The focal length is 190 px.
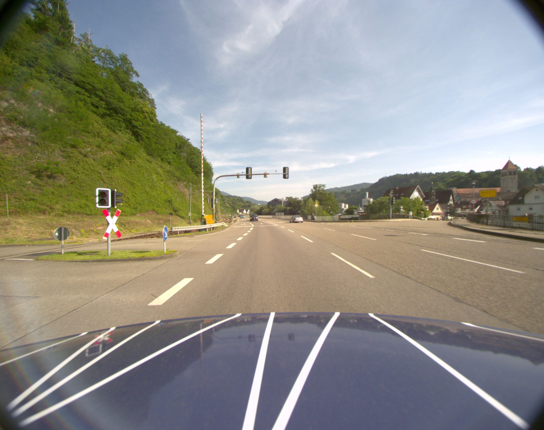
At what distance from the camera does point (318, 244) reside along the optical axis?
10.1 metres

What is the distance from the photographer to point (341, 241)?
1071 centimetres

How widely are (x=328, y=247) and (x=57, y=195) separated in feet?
88.9

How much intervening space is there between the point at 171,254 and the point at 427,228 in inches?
793

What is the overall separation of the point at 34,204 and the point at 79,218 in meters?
3.25

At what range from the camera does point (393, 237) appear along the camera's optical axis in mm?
11849

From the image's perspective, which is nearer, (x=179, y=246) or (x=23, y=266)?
(x=23, y=266)

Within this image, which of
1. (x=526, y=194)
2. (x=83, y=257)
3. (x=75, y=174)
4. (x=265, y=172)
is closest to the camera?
(x=83, y=257)

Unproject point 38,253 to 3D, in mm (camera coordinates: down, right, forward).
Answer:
(1970, -12657, 10319)

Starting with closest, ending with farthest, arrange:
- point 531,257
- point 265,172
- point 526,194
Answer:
point 531,257, point 265,172, point 526,194

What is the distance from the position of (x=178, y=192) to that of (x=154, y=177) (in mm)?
6358

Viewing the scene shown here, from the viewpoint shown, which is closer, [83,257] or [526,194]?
[83,257]

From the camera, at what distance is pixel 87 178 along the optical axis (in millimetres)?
24202

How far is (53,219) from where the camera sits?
55.3ft

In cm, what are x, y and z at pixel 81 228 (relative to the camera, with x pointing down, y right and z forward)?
(101, -1736, 1729)

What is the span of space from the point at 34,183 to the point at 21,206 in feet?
13.7

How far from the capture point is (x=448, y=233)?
42.3 ft

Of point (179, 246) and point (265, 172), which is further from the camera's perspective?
point (265, 172)

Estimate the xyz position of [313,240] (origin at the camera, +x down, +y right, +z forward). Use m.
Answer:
(1.42, 2.42, 11.38)

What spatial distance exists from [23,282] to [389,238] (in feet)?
50.6

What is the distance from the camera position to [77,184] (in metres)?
22.7

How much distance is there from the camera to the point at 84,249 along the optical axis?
10.9 m

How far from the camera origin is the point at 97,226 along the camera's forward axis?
18.6 m
